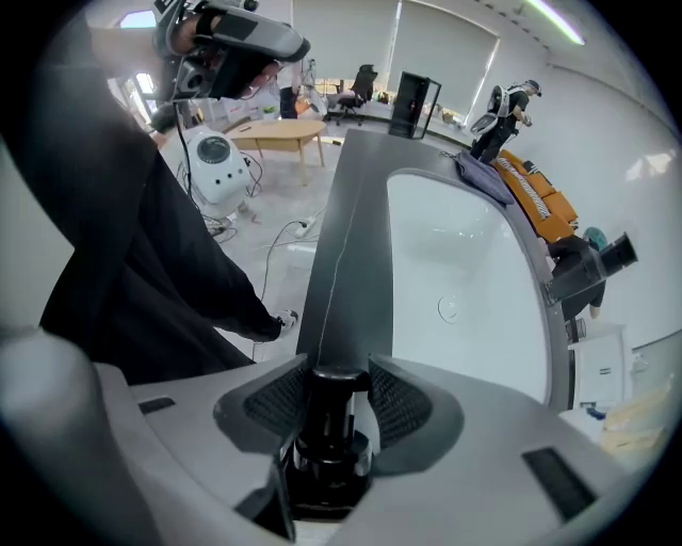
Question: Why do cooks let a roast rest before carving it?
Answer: Resting lets the meat hold on to more of its juices when it is cut.

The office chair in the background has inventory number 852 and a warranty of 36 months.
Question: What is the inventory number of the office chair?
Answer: 852

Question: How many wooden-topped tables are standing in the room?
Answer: One

Question: distance the point at (x=417, y=130) and the black counter near (x=357, y=246)
(in centimetres) Digits only.
Answer: 340.4

Question: What's the camera depth reading for the black counter near (x=357, y=246) (centimetres)? Digits only.
Answer: 16.9

Question: What is the distance between the camera and the point at (x=274, y=317) (centimetres)? Digits only.
Answer: 81.3

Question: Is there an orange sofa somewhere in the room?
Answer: Yes, there is an orange sofa on the right side of the room.

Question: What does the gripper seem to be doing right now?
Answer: Grasping a shiny black cylindrical object

Question: What's the range from the camera to the point at (x=417, y=130) (centimetres)? Digits only.
Answer: 210.0

